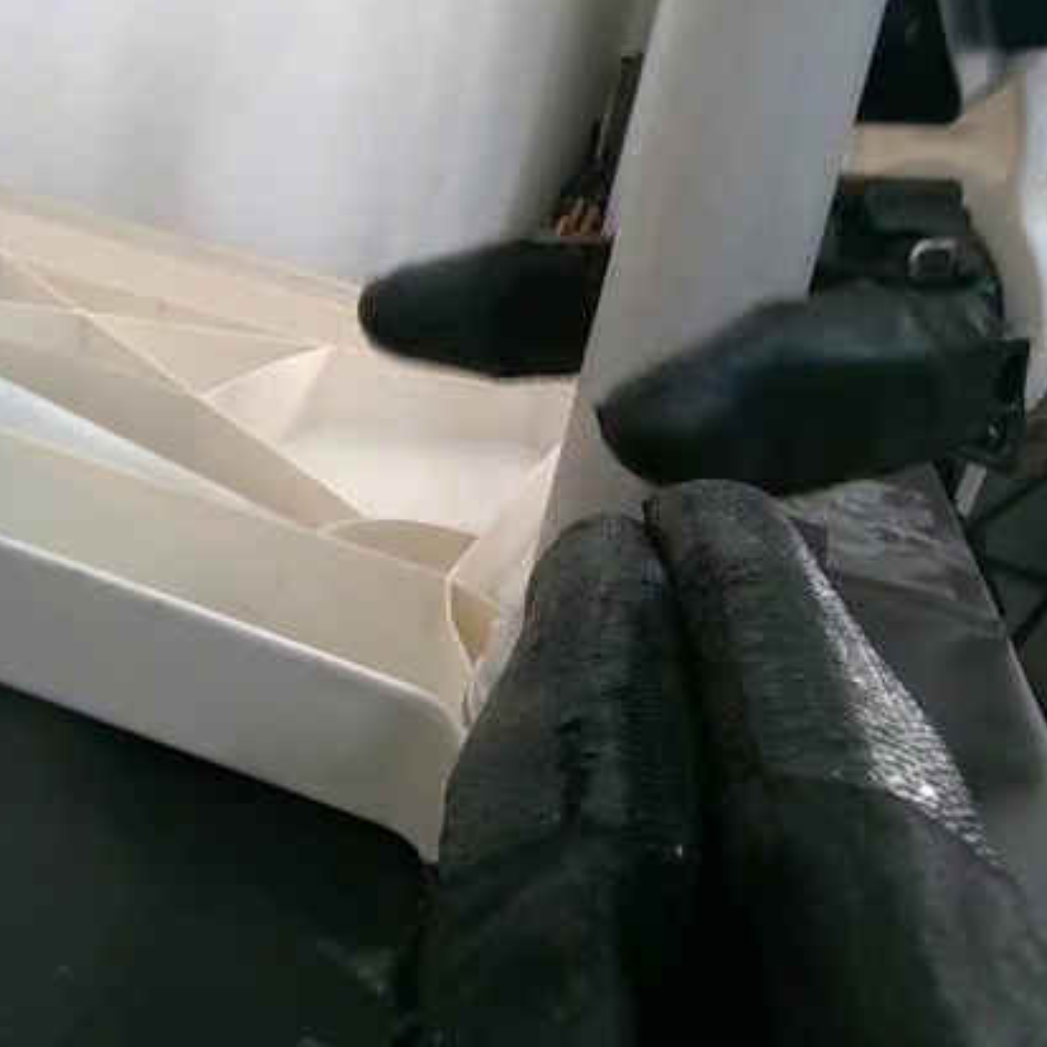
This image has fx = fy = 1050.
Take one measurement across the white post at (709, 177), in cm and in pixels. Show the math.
True size ~ 3.3 cm
Opposite edges: (624, 156), (826, 206)
Size in the image = sqrt((826 - 624)**2 + (206 - 156)**2) = 208 px
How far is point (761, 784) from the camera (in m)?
0.061
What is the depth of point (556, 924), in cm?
6.2
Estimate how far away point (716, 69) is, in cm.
15.2
